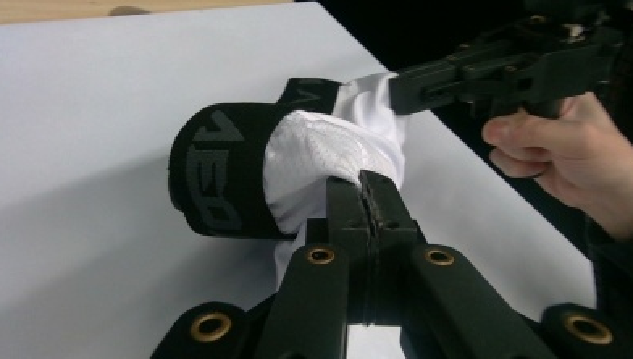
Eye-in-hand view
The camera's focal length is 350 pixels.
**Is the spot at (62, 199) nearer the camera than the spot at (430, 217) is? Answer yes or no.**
Yes.

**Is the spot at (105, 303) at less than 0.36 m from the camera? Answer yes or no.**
Yes.

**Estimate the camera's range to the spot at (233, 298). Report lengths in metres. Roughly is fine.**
About 0.20 m.

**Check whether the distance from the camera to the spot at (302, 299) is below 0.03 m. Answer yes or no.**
No.

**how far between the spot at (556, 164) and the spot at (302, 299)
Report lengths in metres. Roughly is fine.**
About 0.26 m.

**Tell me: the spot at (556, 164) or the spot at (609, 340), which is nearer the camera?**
The spot at (609, 340).

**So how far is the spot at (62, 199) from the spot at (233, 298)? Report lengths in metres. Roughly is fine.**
About 0.10 m.

